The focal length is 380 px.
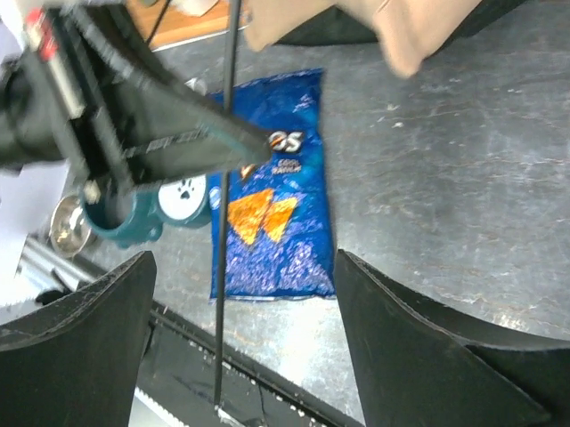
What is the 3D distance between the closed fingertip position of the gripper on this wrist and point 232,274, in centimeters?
37.9

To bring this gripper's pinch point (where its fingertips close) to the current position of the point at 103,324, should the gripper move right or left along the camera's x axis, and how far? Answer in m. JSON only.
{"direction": "left", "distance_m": 0.027}

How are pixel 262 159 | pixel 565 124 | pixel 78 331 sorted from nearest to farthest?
1. pixel 78 331
2. pixel 262 159
3. pixel 565 124

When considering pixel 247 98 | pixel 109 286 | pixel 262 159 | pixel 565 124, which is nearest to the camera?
pixel 109 286

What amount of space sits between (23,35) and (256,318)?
1.424 ft

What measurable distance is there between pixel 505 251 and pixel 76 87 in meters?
0.422

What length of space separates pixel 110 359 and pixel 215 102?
6.27 inches

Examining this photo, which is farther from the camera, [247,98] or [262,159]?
[247,98]

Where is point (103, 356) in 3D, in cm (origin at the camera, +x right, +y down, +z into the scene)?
(-4.4, 3.4, 8.8)

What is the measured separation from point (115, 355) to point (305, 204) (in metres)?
0.401

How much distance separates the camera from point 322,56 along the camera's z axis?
0.536 meters

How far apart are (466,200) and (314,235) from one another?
173mm

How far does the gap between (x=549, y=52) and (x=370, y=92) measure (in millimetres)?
185

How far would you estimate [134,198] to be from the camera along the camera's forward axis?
0.575 metres

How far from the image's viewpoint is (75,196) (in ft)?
2.257

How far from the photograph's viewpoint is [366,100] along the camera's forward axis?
503mm

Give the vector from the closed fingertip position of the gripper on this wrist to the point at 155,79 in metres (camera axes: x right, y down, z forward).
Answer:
(-0.053, -0.089, 0.049)

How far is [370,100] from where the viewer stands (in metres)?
0.500

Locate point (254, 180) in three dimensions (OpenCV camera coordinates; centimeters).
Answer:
(-4.1, -4.4, 50.4)

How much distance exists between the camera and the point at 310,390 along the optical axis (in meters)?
0.486

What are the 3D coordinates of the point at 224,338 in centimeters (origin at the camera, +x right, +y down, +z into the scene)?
(-8.7, 18.0, 54.6)

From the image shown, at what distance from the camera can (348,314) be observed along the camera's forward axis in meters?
0.126

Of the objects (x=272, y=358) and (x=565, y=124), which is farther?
(x=272, y=358)

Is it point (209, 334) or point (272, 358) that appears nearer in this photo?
point (272, 358)

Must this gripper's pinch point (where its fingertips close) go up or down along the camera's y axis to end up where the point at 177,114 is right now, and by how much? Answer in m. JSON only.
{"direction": "up", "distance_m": 0.072}

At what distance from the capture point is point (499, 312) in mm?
416

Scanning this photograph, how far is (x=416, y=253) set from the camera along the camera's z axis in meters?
0.456
